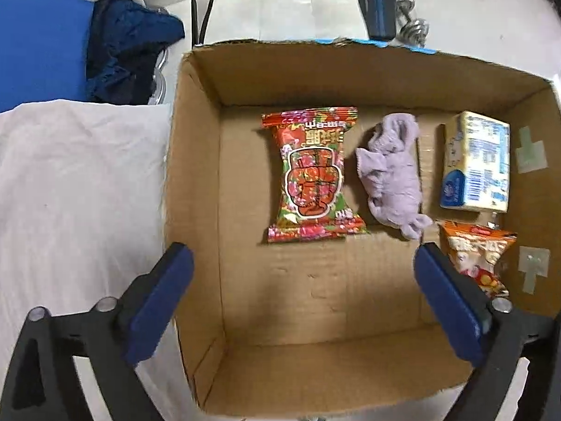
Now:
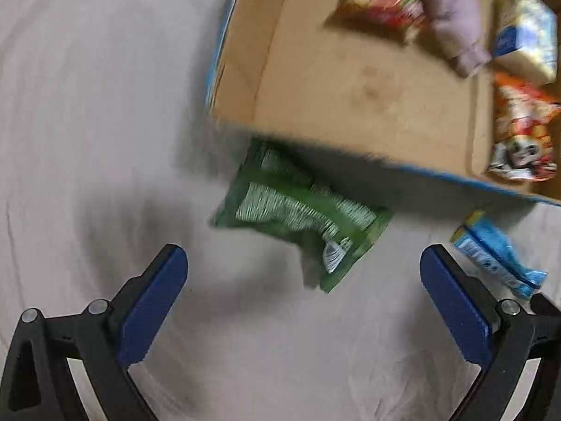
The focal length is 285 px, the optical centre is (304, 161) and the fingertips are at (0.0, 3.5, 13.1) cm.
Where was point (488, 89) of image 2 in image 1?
[436, 240]
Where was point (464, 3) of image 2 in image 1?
[401, 177]
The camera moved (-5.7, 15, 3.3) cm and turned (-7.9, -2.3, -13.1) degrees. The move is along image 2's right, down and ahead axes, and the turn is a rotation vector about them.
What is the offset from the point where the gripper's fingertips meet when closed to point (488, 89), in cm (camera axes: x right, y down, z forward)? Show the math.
In image 1: (436, 240)
Lens distortion: too large to triangulate
Depth by eye ~ 24.2 cm
Right of the camera ~ 19.0 cm
Down from the camera ~ -7.4 cm
From the fingertips = (right, down, depth) - fingertips = (19.0, -7.4, 24.2) - (0.0, 3.5, 13.1) = (19.0, -10.9, 11.1) cm
If I closed now, would that point be between the fingertips? no
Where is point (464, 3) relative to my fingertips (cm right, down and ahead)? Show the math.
In image 1: (401, 177)
Lens distortion: too large to triangulate
Depth by eye ~ 20.5 cm
Right of the camera ~ 15.0 cm
Down from the camera ~ -14.8 cm
From the fingertips = (right, down, depth) - fingertips = (15.0, -14.8, 20.5) - (0.0, 3.5, 13.1) = (15.0, -18.3, 7.4) cm
If I closed now, would that point be between the fingertips? no
